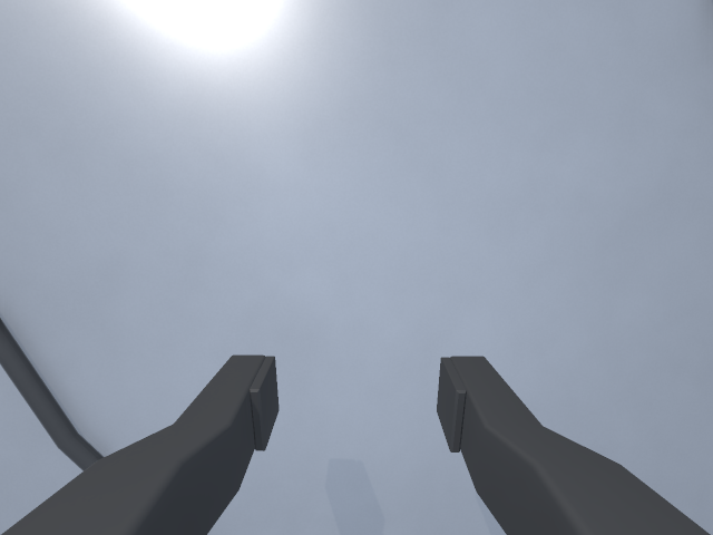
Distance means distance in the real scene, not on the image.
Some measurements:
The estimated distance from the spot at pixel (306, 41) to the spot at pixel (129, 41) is 0.06 m.
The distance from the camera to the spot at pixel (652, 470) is 0.14 m.
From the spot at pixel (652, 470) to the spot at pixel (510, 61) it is 0.18 m.
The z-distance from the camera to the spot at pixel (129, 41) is 0.11 m.
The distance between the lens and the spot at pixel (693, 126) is 0.12 m.
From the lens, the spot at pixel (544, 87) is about 0.12 m away.
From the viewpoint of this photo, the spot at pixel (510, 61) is 0.12 m away.
